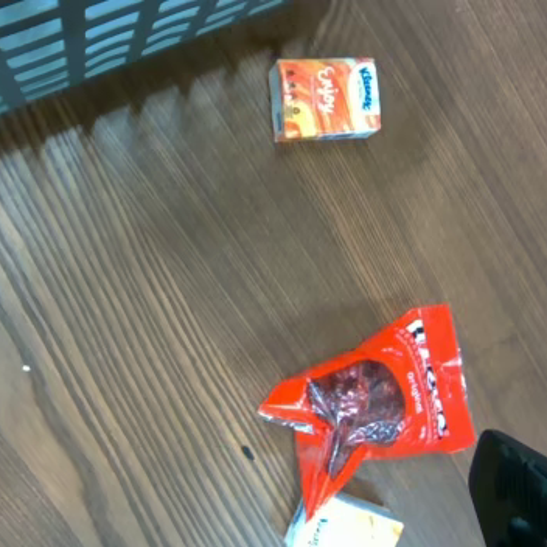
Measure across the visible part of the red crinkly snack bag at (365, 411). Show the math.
True size: about 13.5 cm
Opposite edges: (297, 443), (460, 369)
Size in pixels = sqrt((460 - 297)^2 + (443 - 369)^2) = 179 px
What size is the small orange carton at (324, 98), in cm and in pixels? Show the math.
True size: about 7.7 cm
Opposite edges: (271, 100), (379, 96)
Size in pixels = sqrt((379 - 271)^2 + (100 - 96)^2) = 108 px
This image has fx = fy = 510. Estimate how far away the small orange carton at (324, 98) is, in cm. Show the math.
Depth = focal length * true size / size in pixels = 510 * 7.7 / 108 = 36.4 cm
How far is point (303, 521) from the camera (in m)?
0.350
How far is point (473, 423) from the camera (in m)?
0.407
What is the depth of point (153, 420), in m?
0.354
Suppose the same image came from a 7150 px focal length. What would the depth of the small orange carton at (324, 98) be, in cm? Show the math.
Depth = focal length * true size / size in pixels = 7150 * 7.7 / 108 = 509.8 cm
